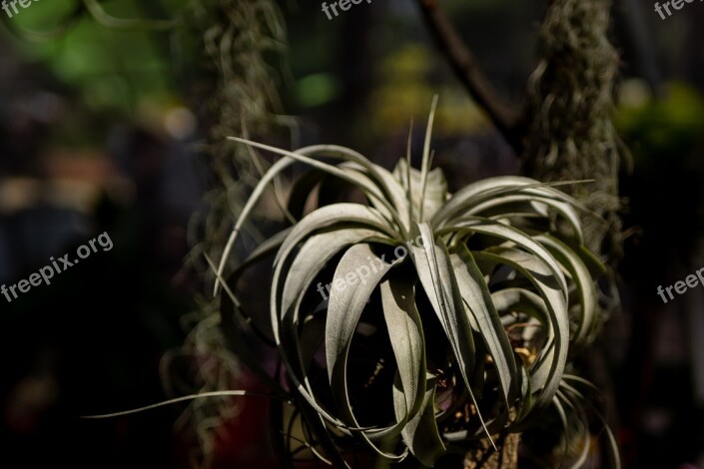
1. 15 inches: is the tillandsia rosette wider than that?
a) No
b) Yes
a
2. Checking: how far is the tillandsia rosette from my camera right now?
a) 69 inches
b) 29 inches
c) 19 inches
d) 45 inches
b
